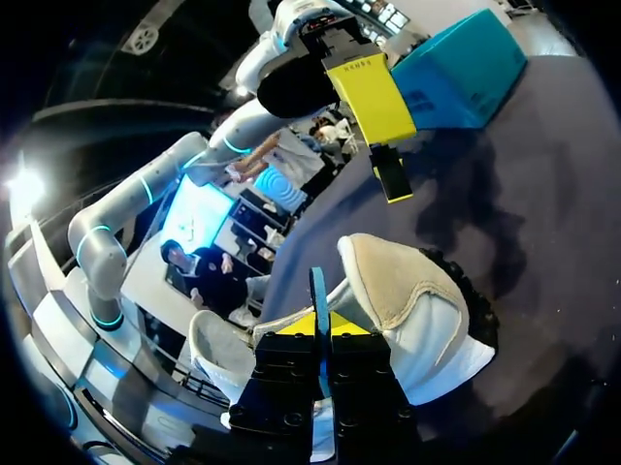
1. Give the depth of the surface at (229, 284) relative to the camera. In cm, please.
172.3
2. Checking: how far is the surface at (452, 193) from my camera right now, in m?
0.209
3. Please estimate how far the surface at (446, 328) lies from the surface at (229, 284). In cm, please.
193.3
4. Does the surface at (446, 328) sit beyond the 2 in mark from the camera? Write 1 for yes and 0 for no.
1
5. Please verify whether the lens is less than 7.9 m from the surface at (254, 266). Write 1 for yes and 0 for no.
1
